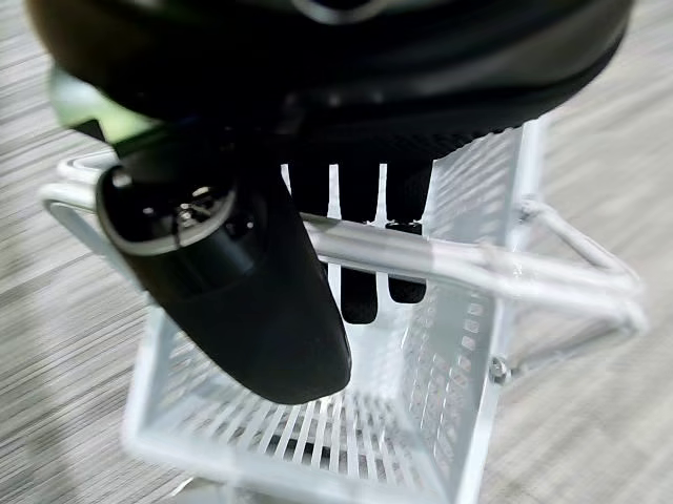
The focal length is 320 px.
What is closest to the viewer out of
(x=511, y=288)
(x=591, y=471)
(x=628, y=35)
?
(x=511, y=288)

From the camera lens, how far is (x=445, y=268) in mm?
141

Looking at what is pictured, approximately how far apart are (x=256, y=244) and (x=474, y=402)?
0.794 feet

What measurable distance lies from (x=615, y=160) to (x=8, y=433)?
1.468m

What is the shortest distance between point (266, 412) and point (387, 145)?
0.945 feet

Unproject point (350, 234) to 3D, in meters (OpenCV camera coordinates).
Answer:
(0.005, -0.009, 0.107)

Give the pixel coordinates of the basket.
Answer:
[452,358]

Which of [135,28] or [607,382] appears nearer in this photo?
[135,28]

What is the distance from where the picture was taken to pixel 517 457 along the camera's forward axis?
1.840 ft

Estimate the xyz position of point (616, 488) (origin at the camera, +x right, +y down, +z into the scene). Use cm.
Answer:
(48.2, 38.8, 53.1)

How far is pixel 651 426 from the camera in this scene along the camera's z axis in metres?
0.559

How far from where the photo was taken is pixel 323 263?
11.8 centimetres

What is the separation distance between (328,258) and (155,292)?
59 mm

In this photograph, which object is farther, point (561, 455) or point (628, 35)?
point (628, 35)

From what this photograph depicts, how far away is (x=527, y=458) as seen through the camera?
559 mm

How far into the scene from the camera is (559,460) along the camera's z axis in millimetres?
555

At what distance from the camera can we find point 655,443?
1.798ft

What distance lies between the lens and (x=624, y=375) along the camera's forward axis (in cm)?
59.8
